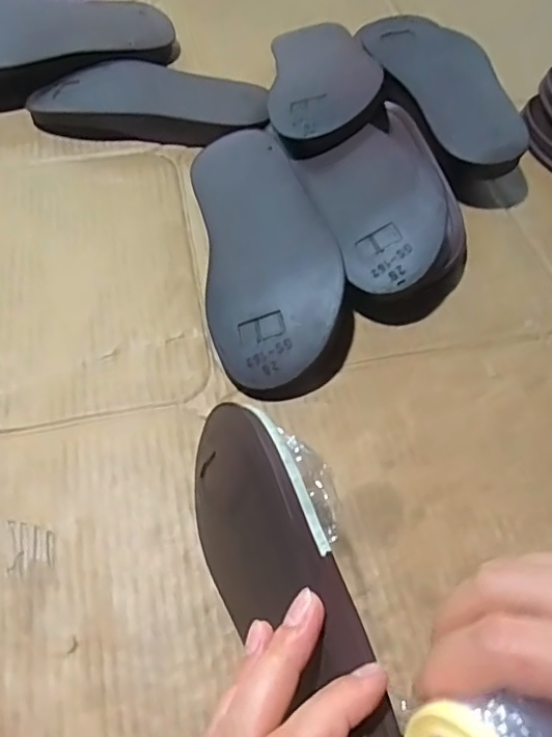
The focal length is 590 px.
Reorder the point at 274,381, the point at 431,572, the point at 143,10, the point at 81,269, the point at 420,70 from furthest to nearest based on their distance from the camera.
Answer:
the point at 143,10 → the point at 420,70 → the point at 81,269 → the point at 274,381 → the point at 431,572

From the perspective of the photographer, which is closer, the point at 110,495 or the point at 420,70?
the point at 110,495

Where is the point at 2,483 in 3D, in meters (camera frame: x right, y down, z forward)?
(-0.146, 0.061, 0.315)

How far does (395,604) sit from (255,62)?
48.4 cm

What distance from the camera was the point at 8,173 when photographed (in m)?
0.45

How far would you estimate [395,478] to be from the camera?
321 mm

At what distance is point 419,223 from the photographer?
361mm

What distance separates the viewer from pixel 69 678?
268 mm

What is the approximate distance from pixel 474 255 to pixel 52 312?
28.9cm

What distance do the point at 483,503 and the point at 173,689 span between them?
18.0 cm

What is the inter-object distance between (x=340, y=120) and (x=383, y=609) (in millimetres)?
313

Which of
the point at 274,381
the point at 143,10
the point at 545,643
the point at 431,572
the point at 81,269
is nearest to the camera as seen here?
the point at 545,643

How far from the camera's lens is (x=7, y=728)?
25.7cm

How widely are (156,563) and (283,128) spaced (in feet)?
0.99

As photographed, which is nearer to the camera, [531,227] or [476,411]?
[476,411]

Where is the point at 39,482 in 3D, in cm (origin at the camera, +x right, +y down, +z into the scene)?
(-12.7, 6.1, 31.6)

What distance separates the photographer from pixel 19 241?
414 millimetres

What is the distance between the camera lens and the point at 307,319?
337 millimetres

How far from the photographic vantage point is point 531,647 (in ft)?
0.56

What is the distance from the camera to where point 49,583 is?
289 mm

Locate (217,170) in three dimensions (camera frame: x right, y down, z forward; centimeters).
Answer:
(-4.1, -13.8, 41.1)

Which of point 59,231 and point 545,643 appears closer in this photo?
point 545,643

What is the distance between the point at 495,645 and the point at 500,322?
249mm
